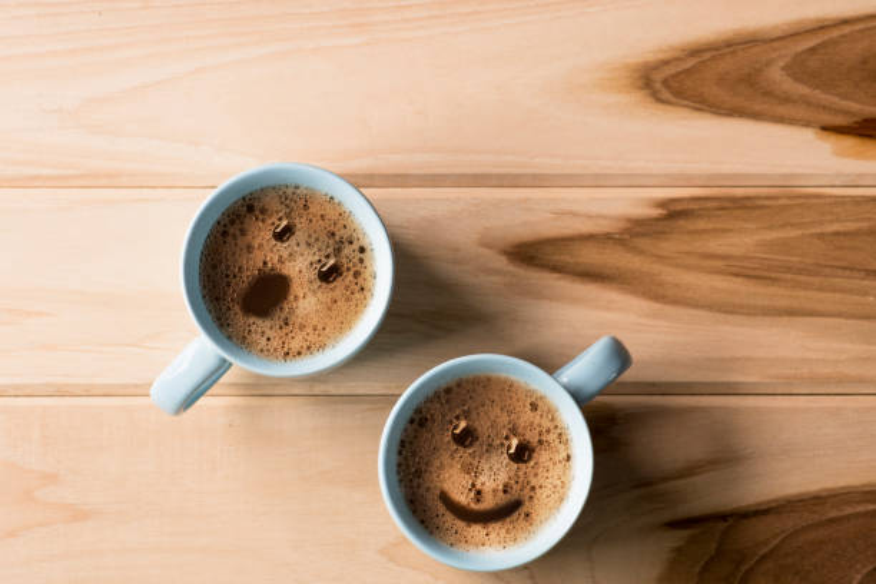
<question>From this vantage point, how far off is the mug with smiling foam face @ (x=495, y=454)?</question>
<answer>The range from the camera to the mug with smiling foam face @ (x=495, y=454) is 53.0 cm.</answer>
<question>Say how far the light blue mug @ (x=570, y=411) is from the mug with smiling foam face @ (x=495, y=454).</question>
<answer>Measured in 3D, the distance from the light blue mug @ (x=570, y=411) to the mug with smiling foam face @ (x=495, y=454) is 3.7 cm.</answer>
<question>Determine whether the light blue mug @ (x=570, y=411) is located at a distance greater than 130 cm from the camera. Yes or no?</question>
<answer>No</answer>
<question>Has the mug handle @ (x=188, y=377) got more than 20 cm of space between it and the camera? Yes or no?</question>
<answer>Yes</answer>
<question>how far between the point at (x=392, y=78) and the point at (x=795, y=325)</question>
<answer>A string stretched from the point at (x=392, y=78) to the point at (x=795, y=325) would measure 20.3 cm.</answer>
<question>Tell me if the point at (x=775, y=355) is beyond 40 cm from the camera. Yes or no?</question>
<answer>Yes</answer>
